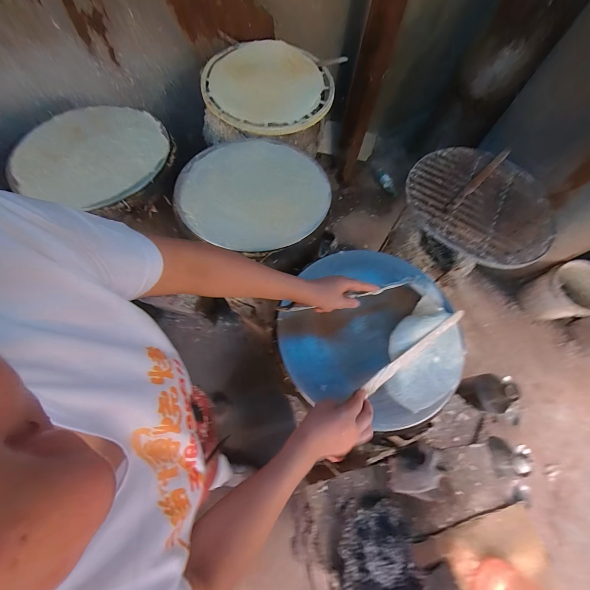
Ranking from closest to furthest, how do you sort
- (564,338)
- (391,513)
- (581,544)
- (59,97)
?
(391,513) < (59,97) < (581,544) < (564,338)

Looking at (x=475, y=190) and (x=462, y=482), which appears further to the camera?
(x=475, y=190)

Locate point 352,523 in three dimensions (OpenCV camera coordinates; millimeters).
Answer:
(107, 426, 507)

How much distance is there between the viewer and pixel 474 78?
1401 millimetres

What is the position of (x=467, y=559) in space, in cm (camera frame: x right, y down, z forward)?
(32.0, 49.1, 50.5)

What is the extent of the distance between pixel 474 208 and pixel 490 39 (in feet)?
3.984

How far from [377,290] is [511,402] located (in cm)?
89.3

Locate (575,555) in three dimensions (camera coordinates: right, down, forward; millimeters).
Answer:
(1172, 1086, 1137)

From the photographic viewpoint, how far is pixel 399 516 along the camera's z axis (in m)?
0.512

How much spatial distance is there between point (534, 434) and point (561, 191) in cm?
109.6

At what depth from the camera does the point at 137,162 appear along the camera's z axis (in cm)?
71.0

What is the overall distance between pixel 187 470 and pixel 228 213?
522 mm

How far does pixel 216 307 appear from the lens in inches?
52.81

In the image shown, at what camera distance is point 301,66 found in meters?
0.877

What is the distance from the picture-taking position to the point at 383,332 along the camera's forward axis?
1.819 feet

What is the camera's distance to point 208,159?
729 millimetres

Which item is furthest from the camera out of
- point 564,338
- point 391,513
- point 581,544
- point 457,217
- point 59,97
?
point 564,338

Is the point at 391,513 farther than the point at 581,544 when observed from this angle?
No

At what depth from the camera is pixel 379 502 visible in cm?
52.3

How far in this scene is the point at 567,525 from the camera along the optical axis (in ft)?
3.872

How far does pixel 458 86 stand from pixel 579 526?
7.264 feet

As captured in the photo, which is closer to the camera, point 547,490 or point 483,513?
point 483,513

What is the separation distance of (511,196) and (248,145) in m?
0.732
